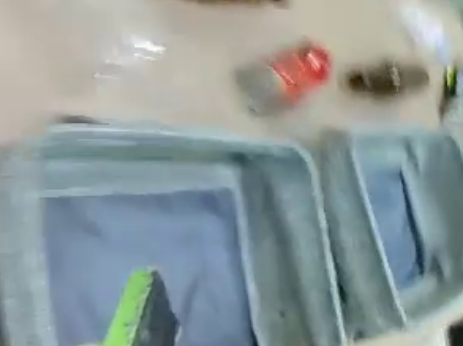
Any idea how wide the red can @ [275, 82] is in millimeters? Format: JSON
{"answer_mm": 53}
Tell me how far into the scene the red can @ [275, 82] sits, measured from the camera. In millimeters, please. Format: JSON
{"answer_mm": 576}
